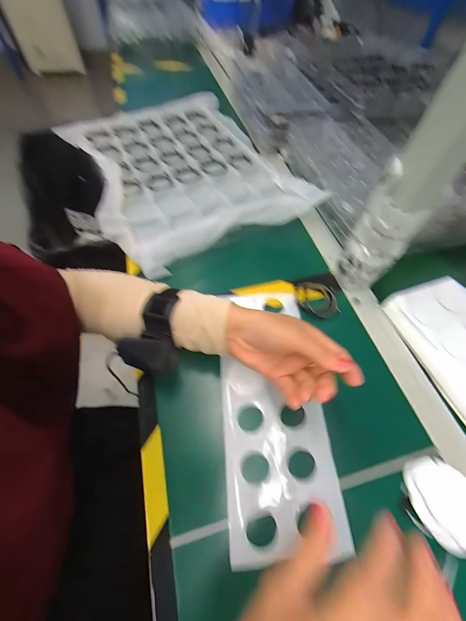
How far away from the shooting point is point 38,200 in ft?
3.008

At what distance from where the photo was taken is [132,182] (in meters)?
0.463

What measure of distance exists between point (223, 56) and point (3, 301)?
975 millimetres

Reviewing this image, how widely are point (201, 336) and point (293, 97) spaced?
0.693 m

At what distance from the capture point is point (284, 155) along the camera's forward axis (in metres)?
0.537

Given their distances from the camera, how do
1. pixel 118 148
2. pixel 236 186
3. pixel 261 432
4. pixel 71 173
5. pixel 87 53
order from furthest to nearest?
pixel 87 53 > pixel 71 173 > pixel 118 148 > pixel 236 186 > pixel 261 432

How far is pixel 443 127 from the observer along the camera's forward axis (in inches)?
8.11

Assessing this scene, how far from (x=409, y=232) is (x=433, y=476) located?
246 millimetres

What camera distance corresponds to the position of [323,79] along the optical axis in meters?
0.684

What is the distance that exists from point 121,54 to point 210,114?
0.598m

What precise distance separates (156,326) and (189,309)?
4.4 cm

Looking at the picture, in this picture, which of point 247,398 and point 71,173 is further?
point 71,173

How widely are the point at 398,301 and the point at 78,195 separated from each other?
1096 millimetres

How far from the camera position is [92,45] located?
1864mm

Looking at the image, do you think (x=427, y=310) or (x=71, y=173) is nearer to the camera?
(x=427, y=310)

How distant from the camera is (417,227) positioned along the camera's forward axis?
26.5 centimetres

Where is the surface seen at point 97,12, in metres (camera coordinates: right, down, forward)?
(-0.890, -1.964, 1.660)

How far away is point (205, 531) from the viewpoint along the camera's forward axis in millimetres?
226

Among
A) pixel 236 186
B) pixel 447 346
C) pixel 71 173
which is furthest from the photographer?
pixel 71 173

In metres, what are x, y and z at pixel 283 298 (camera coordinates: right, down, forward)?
(0.072, -0.018, 0.359)

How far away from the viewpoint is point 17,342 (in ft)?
0.740

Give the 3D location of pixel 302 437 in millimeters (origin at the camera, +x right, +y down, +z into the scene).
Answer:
(73, 134, 266)

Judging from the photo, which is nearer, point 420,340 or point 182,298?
point 182,298
